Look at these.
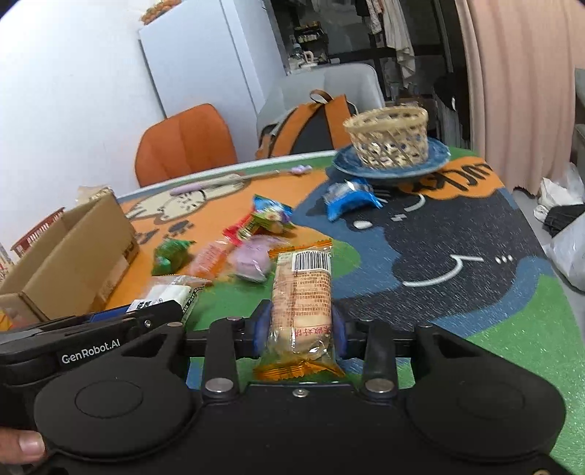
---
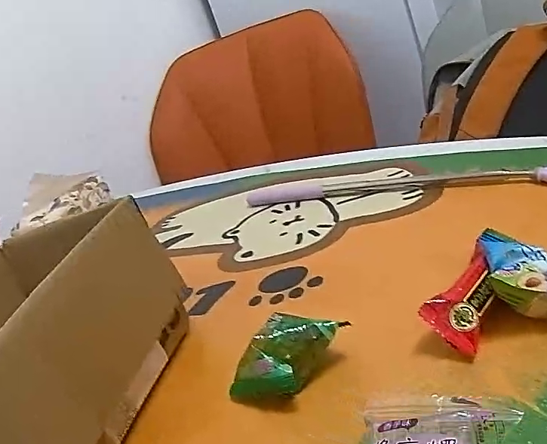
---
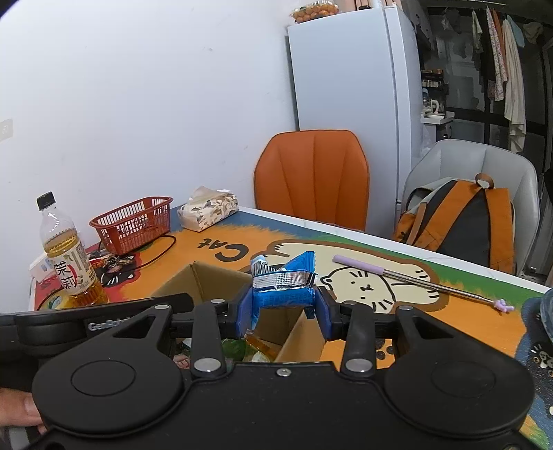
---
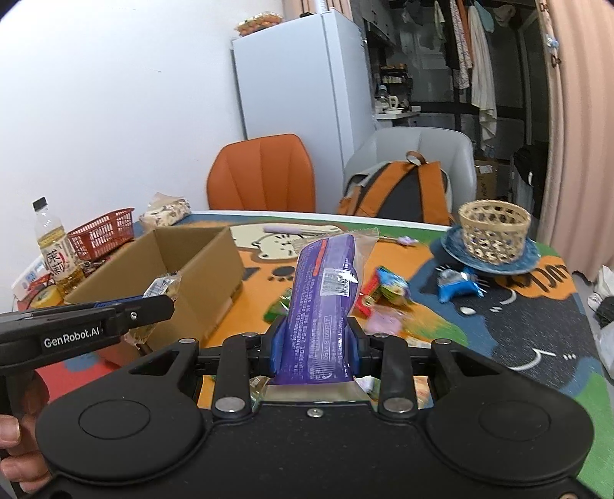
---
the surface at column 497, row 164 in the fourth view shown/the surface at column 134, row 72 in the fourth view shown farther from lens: surface at column 497, row 164 in the fourth view shown
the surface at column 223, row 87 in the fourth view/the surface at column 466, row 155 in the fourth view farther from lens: surface at column 223, row 87 in the fourth view
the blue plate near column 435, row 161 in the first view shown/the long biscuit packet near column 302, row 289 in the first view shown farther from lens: blue plate
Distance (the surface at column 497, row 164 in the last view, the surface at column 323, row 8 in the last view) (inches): 87.8
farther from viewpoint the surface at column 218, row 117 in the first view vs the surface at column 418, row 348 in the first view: surface at column 218, row 117 in the first view
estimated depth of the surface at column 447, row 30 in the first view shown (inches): 73.3
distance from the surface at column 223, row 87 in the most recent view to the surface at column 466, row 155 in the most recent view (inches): 42.8
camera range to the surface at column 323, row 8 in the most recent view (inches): 40.0
